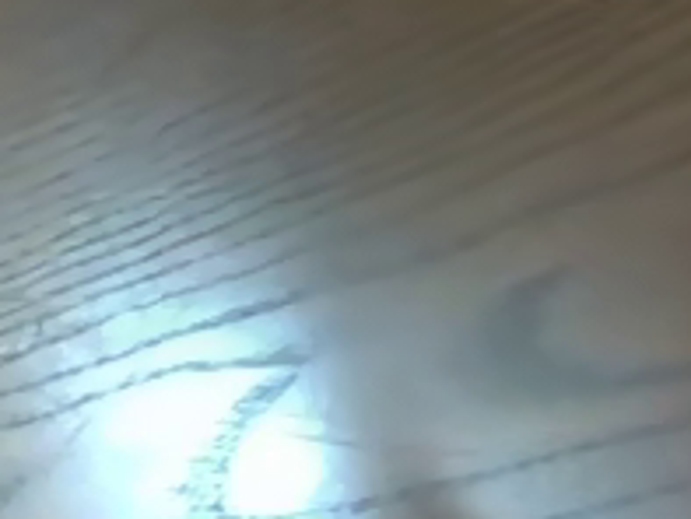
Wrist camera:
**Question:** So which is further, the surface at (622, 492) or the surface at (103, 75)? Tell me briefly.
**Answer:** The surface at (622, 492) is farther.

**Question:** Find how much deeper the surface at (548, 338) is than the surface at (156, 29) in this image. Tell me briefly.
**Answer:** by 4 centimeters

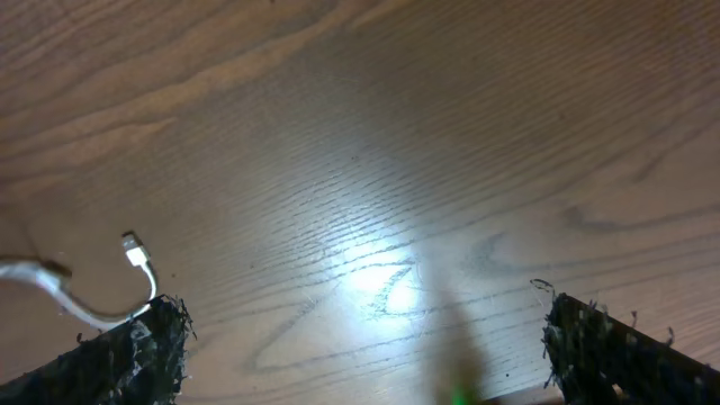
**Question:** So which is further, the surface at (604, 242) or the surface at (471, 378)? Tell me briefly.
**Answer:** The surface at (471, 378) is farther.

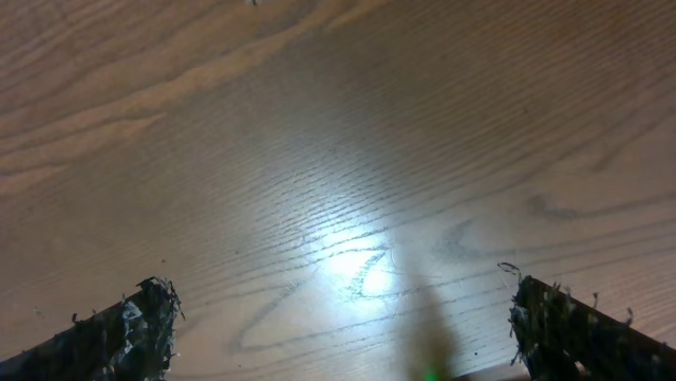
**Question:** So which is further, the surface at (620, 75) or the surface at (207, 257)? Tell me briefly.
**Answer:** The surface at (207, 257) is farther.

